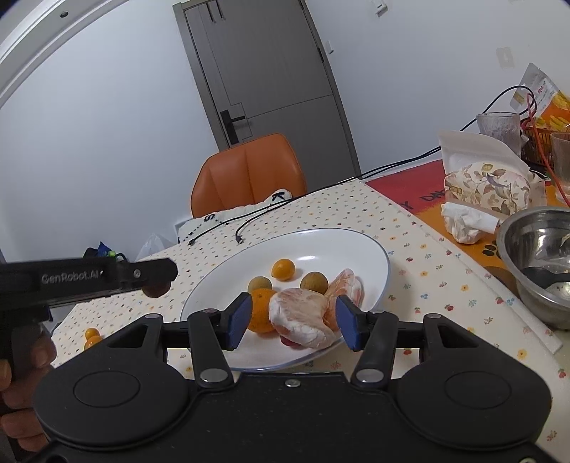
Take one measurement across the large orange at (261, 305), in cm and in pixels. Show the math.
True size ≈ 4.0 cm
Edges: (260, 333), (263, 288)
Size in the image = √((263 − 260)² + (333 − 288)²) = 45 px
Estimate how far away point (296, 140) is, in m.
1.691
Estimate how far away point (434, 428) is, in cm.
3.5
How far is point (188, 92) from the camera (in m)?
1.465
